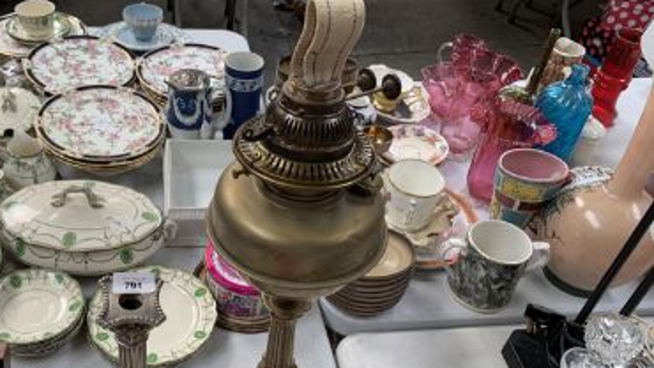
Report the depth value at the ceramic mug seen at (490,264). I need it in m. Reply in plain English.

Around 1.29 m.

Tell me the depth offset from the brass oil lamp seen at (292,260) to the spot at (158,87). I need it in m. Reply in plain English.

by 0.70 m

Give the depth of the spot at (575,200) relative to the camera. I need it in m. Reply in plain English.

Roughly 1.34 m from the viewpoint.

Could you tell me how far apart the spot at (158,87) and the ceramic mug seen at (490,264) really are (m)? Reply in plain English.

Around 0.59 m, point to point.

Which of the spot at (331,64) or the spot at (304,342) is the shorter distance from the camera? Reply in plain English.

The spot at (331,64) is closer to the camera.

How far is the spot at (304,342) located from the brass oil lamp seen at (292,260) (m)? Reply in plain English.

Around 0.38 m, point to point.

